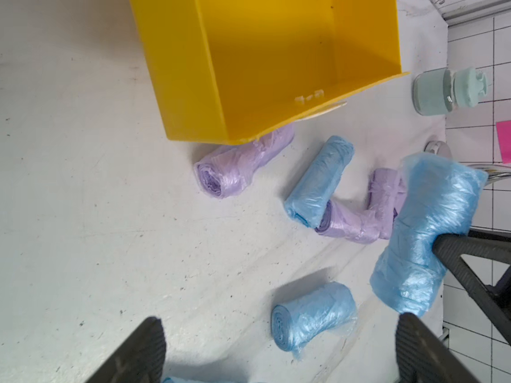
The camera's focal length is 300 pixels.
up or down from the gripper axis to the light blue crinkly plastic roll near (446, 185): Down.
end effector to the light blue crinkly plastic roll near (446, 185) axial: 11.9 centimetres.
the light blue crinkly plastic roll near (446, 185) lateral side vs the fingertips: Right.
